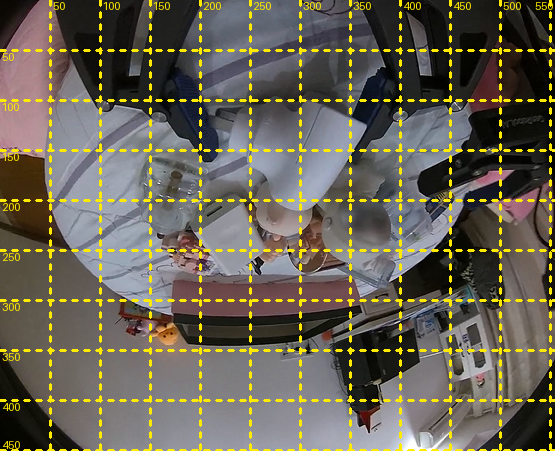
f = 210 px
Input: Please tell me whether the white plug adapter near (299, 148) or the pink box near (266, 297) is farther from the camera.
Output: The pink box
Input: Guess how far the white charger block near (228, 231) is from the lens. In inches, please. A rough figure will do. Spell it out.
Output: Six inches
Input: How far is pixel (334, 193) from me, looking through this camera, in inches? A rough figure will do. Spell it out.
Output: Five inches
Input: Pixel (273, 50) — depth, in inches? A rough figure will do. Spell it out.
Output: Three inches
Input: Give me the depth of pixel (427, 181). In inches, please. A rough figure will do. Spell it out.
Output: Four inches
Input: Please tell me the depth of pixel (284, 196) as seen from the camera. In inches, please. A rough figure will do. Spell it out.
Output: Four inches
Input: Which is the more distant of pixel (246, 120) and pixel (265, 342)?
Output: Pixel (265, 342)
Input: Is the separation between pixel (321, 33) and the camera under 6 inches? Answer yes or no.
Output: Yes
